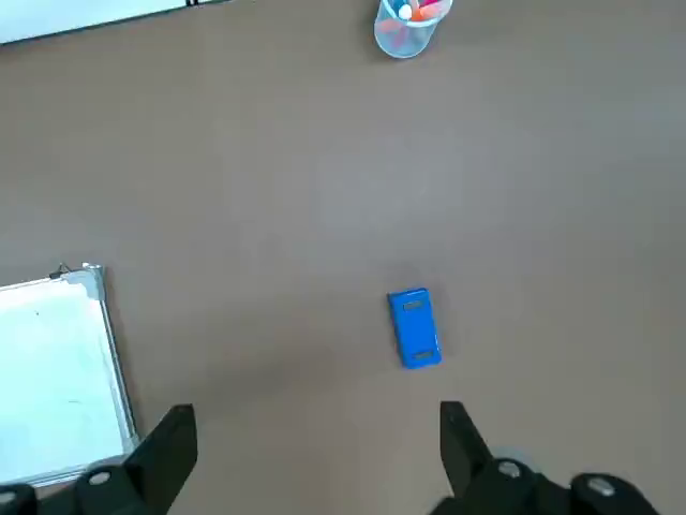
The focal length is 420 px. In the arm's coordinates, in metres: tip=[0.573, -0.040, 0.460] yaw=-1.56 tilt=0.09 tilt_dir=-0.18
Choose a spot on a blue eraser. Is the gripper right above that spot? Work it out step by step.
Blue eraser: at (411, 306)
Going straight down, the gripper lands at: (335, 287)
Error right in the picture ≈ 0.106 m
Error up in the picture ≈ -0.025 m
Picture right, in the arm's axes = (cos(yaw), sin(yaw)) = (cos(-1.56), sin(-1.56)) = (0.011, -1.000)
Picture up, in the arm's axes = (-sin(yaw), cos(yaw)) = (1.000, 0.011)
Move = error right × picture right + error up × picture up = 0.106 × (0.011, -1.000) + (-0.025) × (1.000, 0.011) = (-0.024, -0.106) m
Goal = tip + move = (0.573, -0.040) + (-0.024, -0.106) = (0.549, -0.146) m
Length of the move = √((-0.024)² + (-0.106)²) = 0.109 m
Lined up (within 0.02 m)? 0.109 ≥ 0.02, so no
